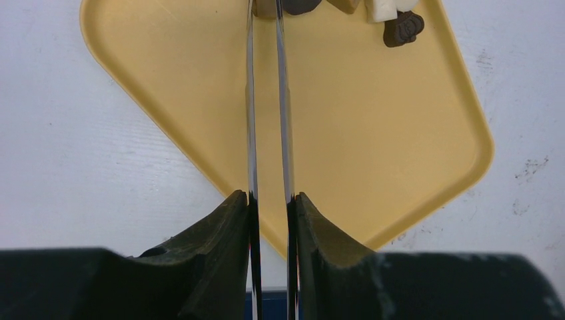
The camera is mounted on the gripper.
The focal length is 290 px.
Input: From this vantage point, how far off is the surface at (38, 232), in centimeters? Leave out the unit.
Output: 24.2
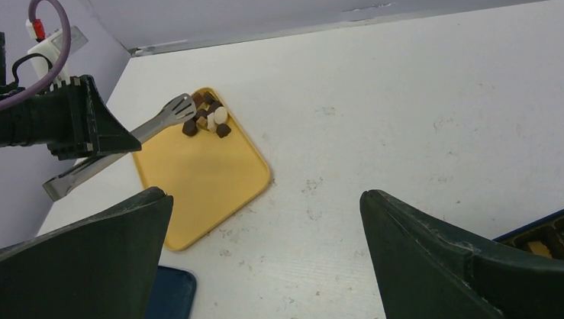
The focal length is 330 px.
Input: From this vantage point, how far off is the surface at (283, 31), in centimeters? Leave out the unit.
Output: 74.6
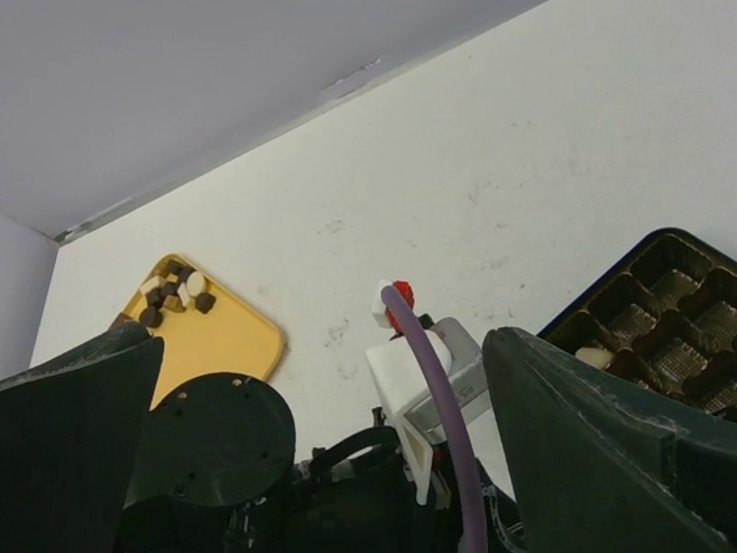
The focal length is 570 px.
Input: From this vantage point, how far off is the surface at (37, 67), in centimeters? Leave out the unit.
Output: 74.5
